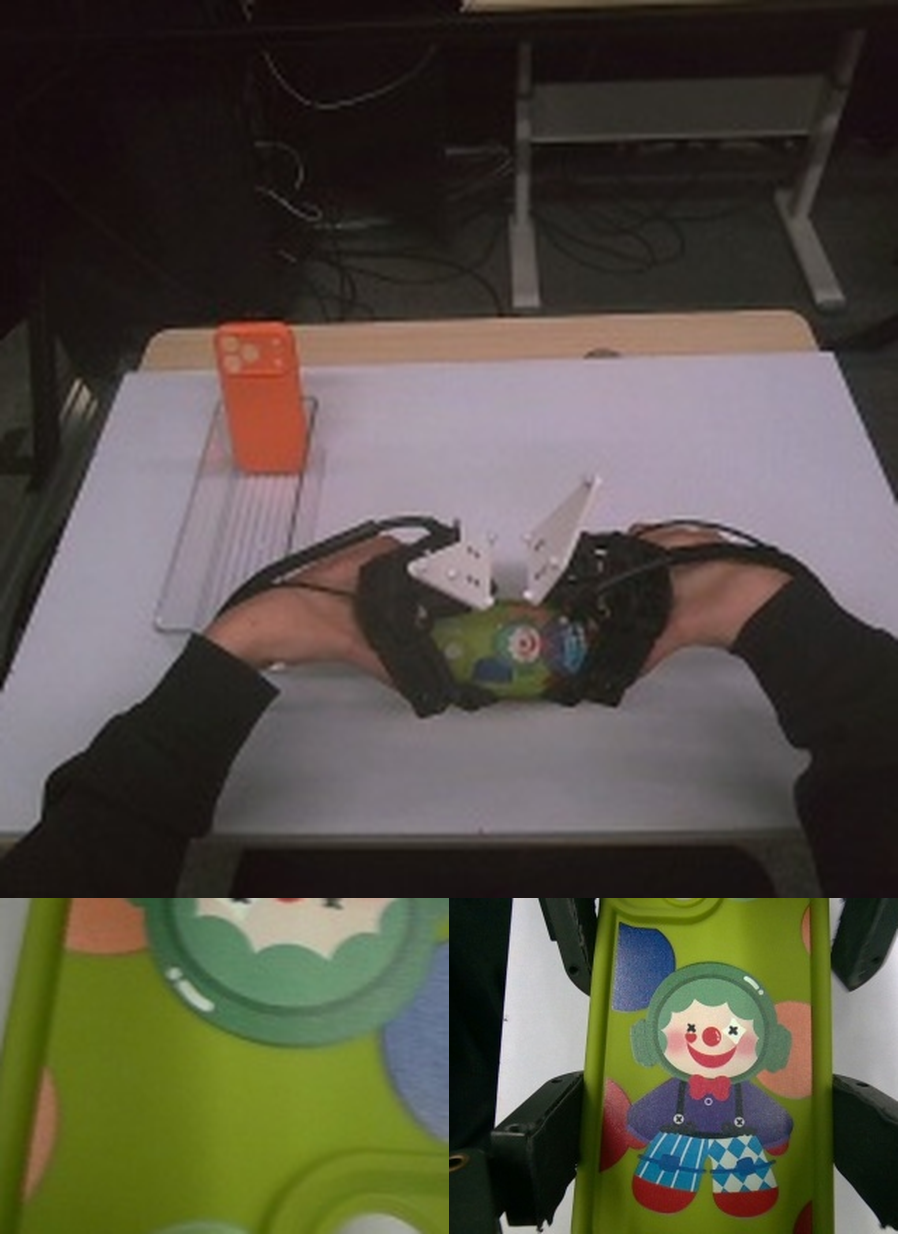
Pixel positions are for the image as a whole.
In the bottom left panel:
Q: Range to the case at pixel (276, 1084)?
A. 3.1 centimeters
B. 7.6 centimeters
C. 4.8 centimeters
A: B. 7.6 centimeters
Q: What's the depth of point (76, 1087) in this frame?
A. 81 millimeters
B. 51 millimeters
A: A. 81 millimeters
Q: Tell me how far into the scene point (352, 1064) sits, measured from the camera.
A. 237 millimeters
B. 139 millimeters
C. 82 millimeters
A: C. 82 millimeters
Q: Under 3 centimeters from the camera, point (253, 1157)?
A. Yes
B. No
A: B. No
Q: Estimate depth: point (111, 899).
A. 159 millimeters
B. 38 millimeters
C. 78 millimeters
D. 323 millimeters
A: C. 78 millimeters
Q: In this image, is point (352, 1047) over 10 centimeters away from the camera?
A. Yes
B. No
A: B. No
